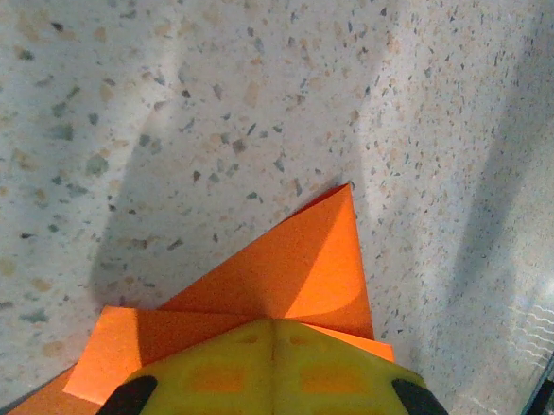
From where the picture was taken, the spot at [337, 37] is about 9.3cm away.
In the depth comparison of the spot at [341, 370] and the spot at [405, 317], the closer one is the spot at [341, 370].
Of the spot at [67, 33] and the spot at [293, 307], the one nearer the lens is the spot at [67, 33].
